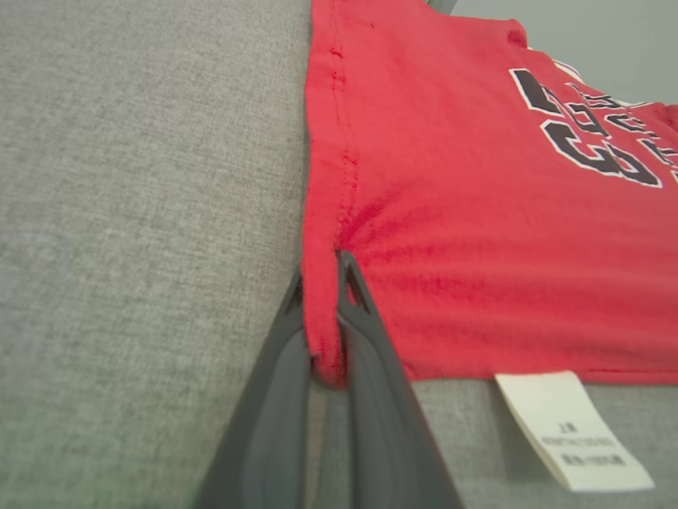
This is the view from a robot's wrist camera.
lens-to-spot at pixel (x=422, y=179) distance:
5.1 inches.
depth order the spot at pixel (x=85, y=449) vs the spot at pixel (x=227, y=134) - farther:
The spot at pixel (x=227, y=134).
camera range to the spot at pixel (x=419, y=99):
6.6 inches.
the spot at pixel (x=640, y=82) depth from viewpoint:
24.0 inches.
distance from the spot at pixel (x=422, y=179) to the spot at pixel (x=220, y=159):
2.9 inches.
